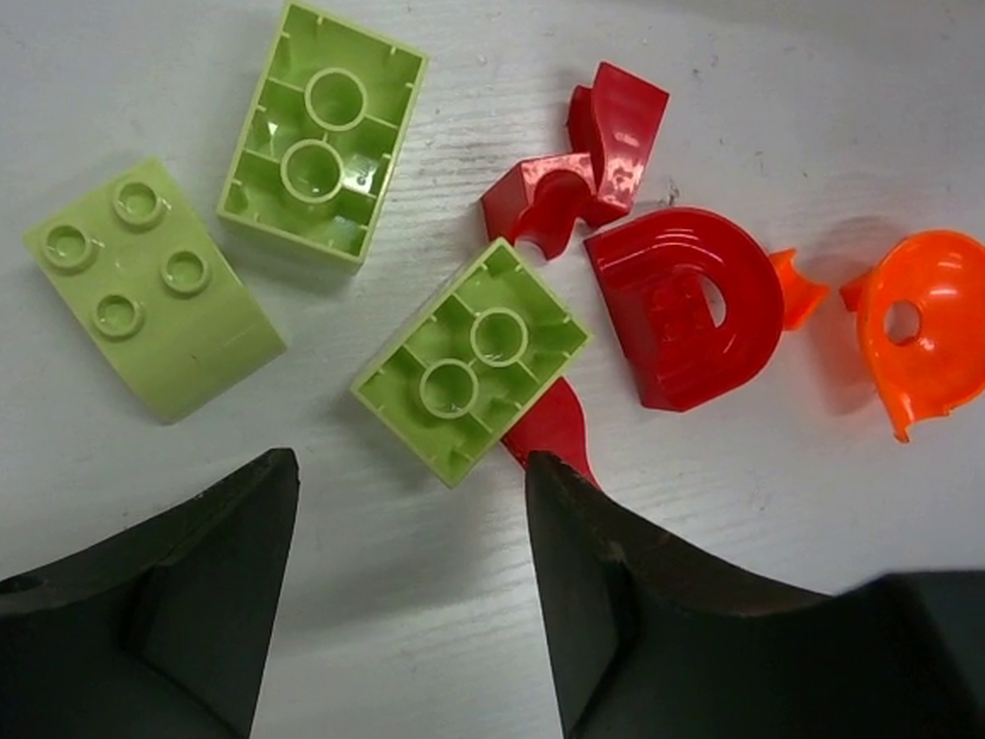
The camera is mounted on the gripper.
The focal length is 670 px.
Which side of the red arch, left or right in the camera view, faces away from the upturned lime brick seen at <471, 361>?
right
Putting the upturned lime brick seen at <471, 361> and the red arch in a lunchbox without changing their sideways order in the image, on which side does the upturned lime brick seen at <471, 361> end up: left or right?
left
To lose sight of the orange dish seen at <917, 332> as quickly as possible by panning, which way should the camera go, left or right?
left
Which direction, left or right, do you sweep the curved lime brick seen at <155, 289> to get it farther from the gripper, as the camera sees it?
left
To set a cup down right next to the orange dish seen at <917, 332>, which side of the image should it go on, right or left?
right
